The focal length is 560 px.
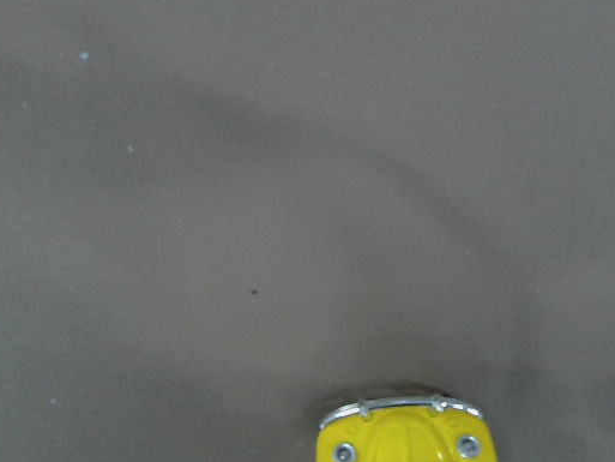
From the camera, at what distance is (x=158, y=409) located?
0.168m

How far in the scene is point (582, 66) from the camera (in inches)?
5.12

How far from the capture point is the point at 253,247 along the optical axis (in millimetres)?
149

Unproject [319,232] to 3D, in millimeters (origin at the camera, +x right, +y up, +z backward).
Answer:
(3, 0, -147)

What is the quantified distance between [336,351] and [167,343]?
0.157ft

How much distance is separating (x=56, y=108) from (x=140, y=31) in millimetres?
28

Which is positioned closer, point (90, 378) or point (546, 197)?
point (546, 197)

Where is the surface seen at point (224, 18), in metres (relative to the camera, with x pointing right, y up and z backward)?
(-0.019, 0.049, -0.128)

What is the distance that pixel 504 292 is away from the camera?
152 millimetres

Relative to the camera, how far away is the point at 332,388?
0.165 m

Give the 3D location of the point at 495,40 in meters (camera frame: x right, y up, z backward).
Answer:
(0.044, 0.045, -0.128)

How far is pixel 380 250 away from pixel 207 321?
0.052 meters

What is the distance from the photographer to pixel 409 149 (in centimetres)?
13.8

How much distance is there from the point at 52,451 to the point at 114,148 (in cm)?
10.0

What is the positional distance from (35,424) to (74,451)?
0.048 feet

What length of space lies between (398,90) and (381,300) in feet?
0.187

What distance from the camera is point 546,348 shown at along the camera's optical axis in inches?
6.24

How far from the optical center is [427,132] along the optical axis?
0.136 meters

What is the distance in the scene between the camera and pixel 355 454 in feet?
0.460

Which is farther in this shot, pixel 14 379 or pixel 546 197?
pixel 14 379
